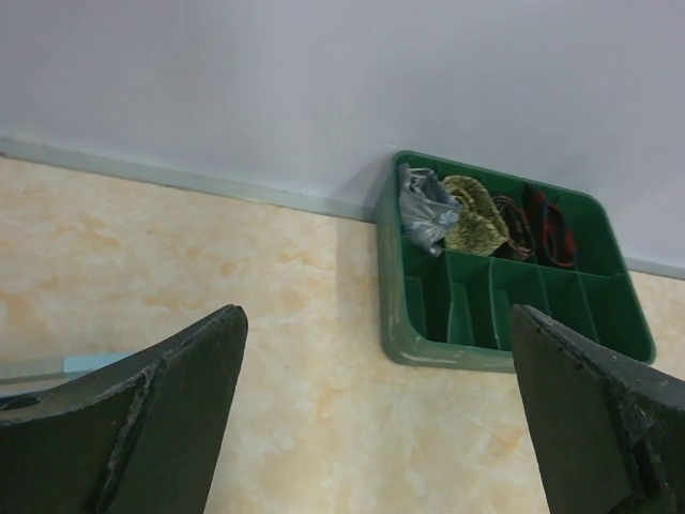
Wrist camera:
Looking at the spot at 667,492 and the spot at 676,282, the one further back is the spot at 676,282.
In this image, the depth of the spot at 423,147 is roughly 52.5 cm.
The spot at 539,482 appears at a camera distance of 45.9 cm.
